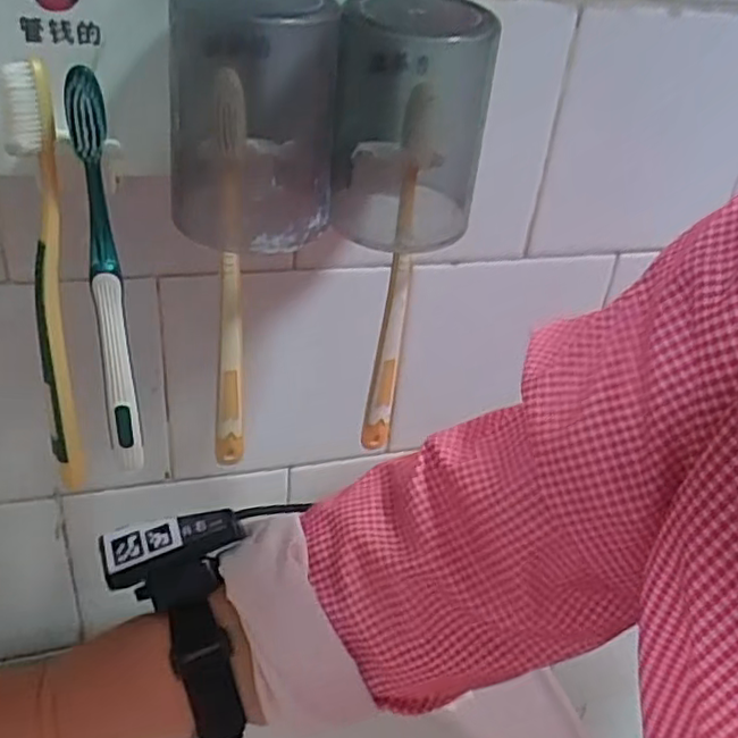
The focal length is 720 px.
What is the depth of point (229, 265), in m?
0.300
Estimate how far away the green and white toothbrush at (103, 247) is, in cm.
28.8
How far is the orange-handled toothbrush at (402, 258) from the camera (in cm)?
33.2
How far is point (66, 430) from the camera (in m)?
0.275
